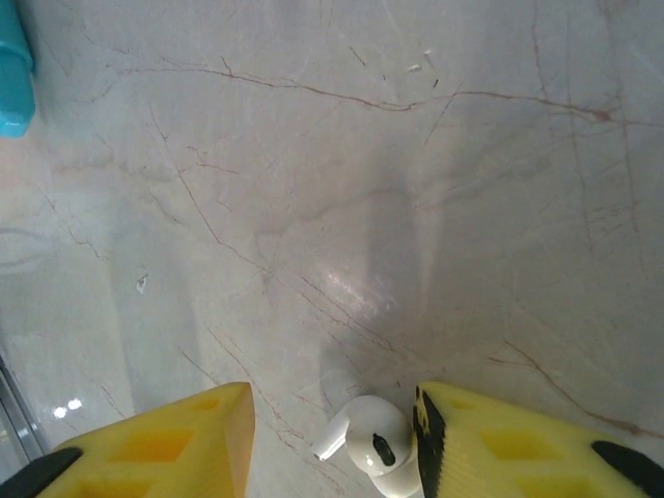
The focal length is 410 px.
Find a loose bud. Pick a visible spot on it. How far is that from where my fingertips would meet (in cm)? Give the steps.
Where the fingertips would meet: pixel (333, 404), depth ≈ 9.3 cm
Loose bud: pixel (376, 447), depth ≈ 9.3 cm
Ahead = object depth − fingertip depth = 9.3 − 9.3 = 0.0 cm
Right of the fingertips ≈ 1.0 cm
Down from the fingertips ≈ 1.0 cm
Distance = √(ahead² + right² + down²) = √(0.0² + 1.0² + 1.0²) = 1.4 cm
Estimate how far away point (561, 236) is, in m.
0.074
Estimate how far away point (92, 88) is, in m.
0.172
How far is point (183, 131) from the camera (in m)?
0.138
